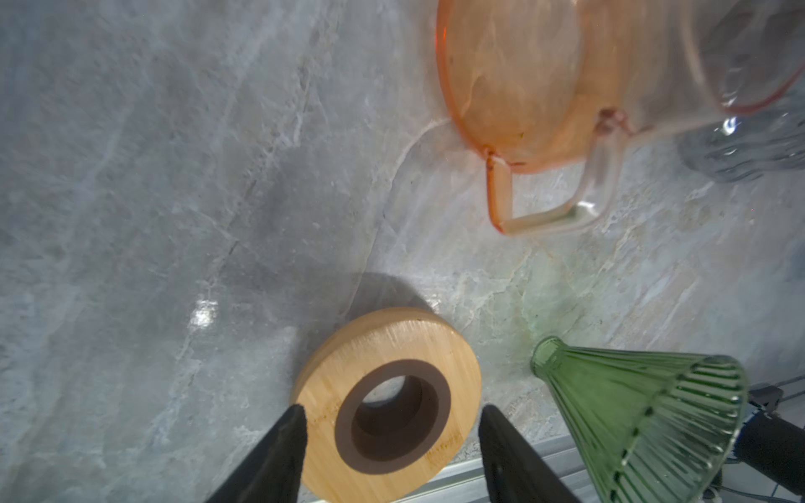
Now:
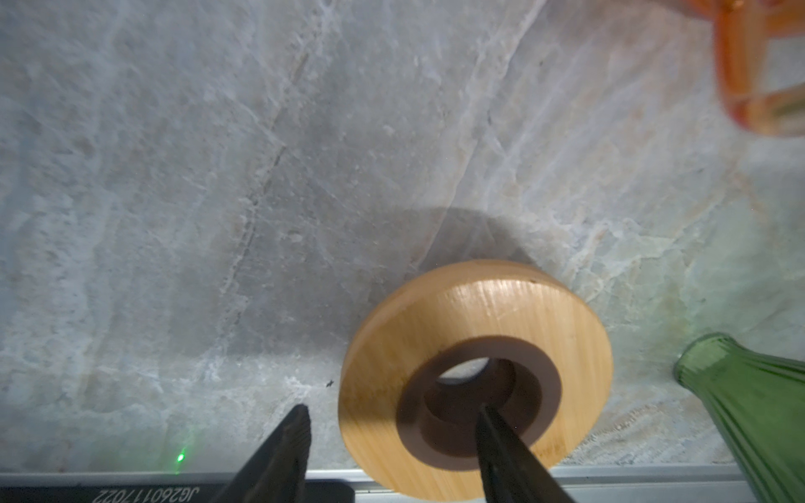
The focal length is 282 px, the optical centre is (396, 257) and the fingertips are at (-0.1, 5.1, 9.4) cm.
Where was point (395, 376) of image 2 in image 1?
[332, 403]
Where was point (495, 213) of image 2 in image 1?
[395, 273]
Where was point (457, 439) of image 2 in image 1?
[384, 447]
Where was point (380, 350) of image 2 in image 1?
[319, 384]
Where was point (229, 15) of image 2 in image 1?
[196, 158]
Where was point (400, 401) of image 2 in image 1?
[337, 422]
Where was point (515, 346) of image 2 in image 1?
[415, 365]
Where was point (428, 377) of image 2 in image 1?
[356, 399]
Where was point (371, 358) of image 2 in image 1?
[312, 392]
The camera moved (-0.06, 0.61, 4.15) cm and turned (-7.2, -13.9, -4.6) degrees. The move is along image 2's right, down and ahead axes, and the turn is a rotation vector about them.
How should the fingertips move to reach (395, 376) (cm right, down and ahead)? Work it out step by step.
Same point in image 1: (332, 403)
Lens distortion: small, but non-square pixels can throw off triangulation
Depth by eye ≈ 9.1 cm
Right of the camera ≈ 0.0 cm
Down from the camera ≈ 3.6 cm
Offset = (right, down, depth) - fingertips = (0.0, 3.6, 9.1) - (-0.1, 5.1, 9.4) = (0.1, -1.5, -0.3) cm
Between the fingers? maybe
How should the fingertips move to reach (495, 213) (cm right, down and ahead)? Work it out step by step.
Same point in image 1: (395, 273)
Lens distortion: small
With the camera's turn undone = (395, 273) rotated by (7.2, 13.9, 4.6) degrees = (465, 240)
Parallax in x = 465 - 495 = -30 px
Pixels from centre = 465 - 396 = 69 px
Depth = (focal length · move right - pixels from centre · move ahead) / parallax = (282 · (-0.06) - 69 · 4.15) / (-30) = (-16.92 - 286.35) / (-30) = -303.27 / (-30) = 10.1 cm
Right of the camera = (x - centre x) · depth / focal length = (495 - 396) · 10.1 / 282 = 3.5 cm
Down from the camera = (y - centre y) · depth / focal length = (213 - 257) · 10.1 / 282 = -1.6 cm
Offset = (right, down, depth) - fingertips = (3.5, -1.6, 10.1) - (-0.1, 5.1, 9.4) = (3.6, -6.7, 0.7) cm
Between the fingers? no
